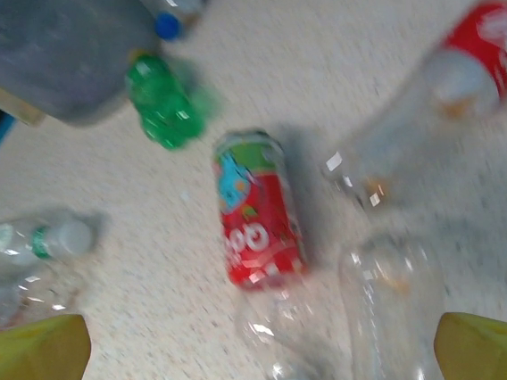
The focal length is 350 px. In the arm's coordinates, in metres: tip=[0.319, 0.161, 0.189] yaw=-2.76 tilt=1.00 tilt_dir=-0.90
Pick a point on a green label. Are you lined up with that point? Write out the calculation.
Green label: at (38, 245)
Going straight down, the gripper lands at: (367, 360)
Error right in the picture ≈ -0.318 m
Error up in the picture ≈ 0.118 m
Picture right, in the arm's axes = (cos(yaw), sin(yaw)) = (cos(-2.76), sin(-2.76)) = (-0.928, -0.372)
Picture up, in the arm's axes = (-sin(yaw), cos(yaw)) = (0.372, -0.928)
Move = error right × picture right + error up × picture up = -0.318 × (-0.928, -0.372) + 0.118 × (0.372, -0.928) = (0.339, 0.009) m
New position = tip + move = (0.319, 0.161) + (0.339, 0.009) = (0.658, 0.170) m
Distance to move = √(0.339² + 0.009²) = 0.339 m
Lined up (within 0.02 m)? 0.339 ≥ 0.02, so no
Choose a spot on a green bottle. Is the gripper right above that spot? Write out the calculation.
Green bottle: at (171, 120)
Going straight down, the gripper lands at: (367, 360)
Error right in the picture ≈ -0.159 m
Error up in the picture ≈ 0.232 m
Picture right, in the arm's axes = (cos(yaw), sin(yaw)) = (cos(-2.76), sin(-2.76)) = (-0.928, -0.372)
Picture up, in the arm's axes = (-sin(yaw), cos(yaw)) = (0.372, -0.928)
Move = error right × picture right + error up × picture up = -0.159 × (-0.928, -0.372) + 0.232 × (0.372, -0.928) = (0.234, -0.156) m
New position = tip + move = (0.319, 0.161) + (0.234, -0.156) = (0.553, 0.005) m
Distance to move = √(0.234² + (-0.156)²) = 0.281 m
Lined up (within 0.02 m)? 0.281 ≥ 0.02, so no
